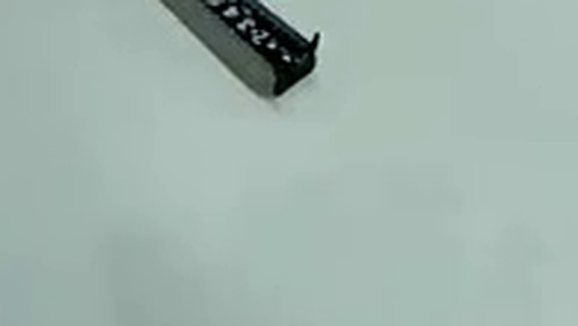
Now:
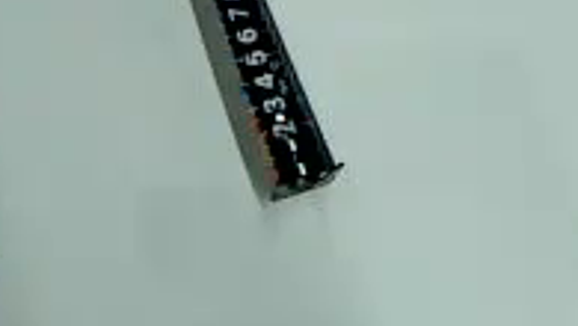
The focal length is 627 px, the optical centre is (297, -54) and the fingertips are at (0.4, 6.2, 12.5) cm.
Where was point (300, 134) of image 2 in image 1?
[273, 36]
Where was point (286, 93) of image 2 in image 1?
[250, 14]
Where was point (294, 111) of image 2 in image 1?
[262, 22]
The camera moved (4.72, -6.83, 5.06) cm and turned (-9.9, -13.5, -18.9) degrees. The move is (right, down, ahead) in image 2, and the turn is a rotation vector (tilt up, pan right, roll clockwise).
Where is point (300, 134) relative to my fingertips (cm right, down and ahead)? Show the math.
Match in image 1: (273, 36)
Lens distortion: small
Corrected for the turn = (273, 36) rotated by (9.9, 13.5, 18.9) degrees = (409, -59)
Shift in y = -59 - 134 = -193 px
Pixels from centre = -59 - (-54) = -5 px
Depth = (focal length * move down - pixels from centre * move ahead) / shift = (627 * (-6.83) - (-5) * 5.06) / (-193) = (-4282.41 - (-25.3)) / (-193) = -4257.11 / (-193) = 22.1 cm
Right of the camera ≈ 0.1 cm
Down from the camera ≈ 6.8 cm
From the fingertips = (right, down, depth) - fingertips = (0.1, 6.8, 22.1) - (0.4, 6.2, 12.5) = (-0.3, 0.6, 9.6) cm
Between the fingers? no
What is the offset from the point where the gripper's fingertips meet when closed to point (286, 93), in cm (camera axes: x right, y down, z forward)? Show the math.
Match in image 1: (250, 14)
Lens distortion: small
Corrected for the turn = (250, 14) rotated by (9.9, 13.5, 18.9) degrees = (394, -88)
Shift in y = -88 - 93 = -181 px
Pixels from centre = -88 - (-54) = -34 px
Depth = (focal length * move down - pixels from centre * move ahead) / shift = (627 * (-6.83) - (-34) * 5.06) / (-181) = (-4282.41 - (-172.04)) / (-181) = -4110.37 / (-181) = 22.7 cm
Right of the camera = (x - centre x) * depth / focal length = (286 - 297) * 22.7 / 627 = -0.4 cm
Down from the camera = (y - centre y) * depth / focal length = (93 - (-54)) * 22.7 / 627 = 5.3 cm
From the fingertips = (right, down, depth) - fingertips = (-0.4, 5.3, 22.7) - (0.4, 6.2, 12.5) = (-0.8, -0.9, 10.2) cm
Between the fingers? no
